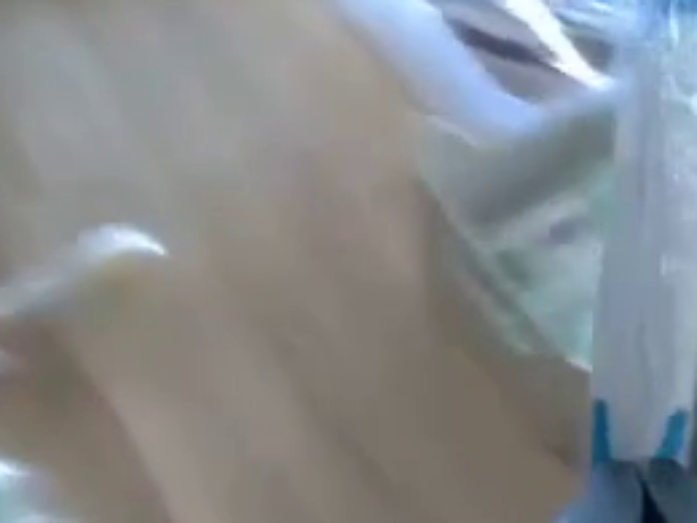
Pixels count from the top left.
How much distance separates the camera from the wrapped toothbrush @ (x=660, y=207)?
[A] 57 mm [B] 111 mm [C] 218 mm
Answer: B
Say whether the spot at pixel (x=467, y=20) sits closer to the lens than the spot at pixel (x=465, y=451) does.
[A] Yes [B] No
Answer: B
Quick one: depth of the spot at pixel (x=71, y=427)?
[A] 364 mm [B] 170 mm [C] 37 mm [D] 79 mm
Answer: A
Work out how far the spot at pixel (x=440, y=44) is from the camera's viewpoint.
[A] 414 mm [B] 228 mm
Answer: A
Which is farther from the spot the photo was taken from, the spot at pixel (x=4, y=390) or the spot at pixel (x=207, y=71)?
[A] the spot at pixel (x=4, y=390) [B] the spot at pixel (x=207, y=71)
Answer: B
